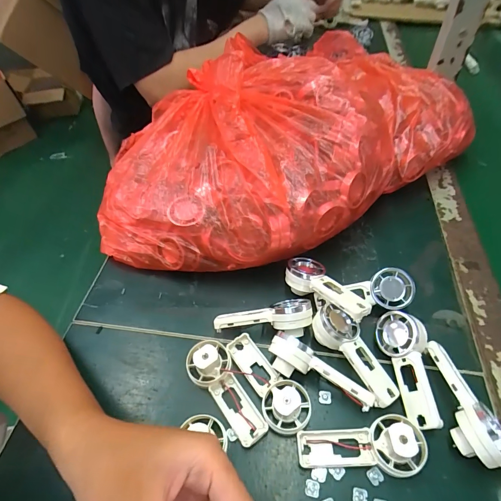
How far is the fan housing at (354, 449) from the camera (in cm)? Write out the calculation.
Endpoints: (297, 445), (427, 445)
True size ≈ 9.9 cm
Apparent size = 427 - 297 = 130 px
Focal length ≈ 320 px
Distance = focal length * true size / apparent size = 320 * 9.9 / 130 = 24.4 cm
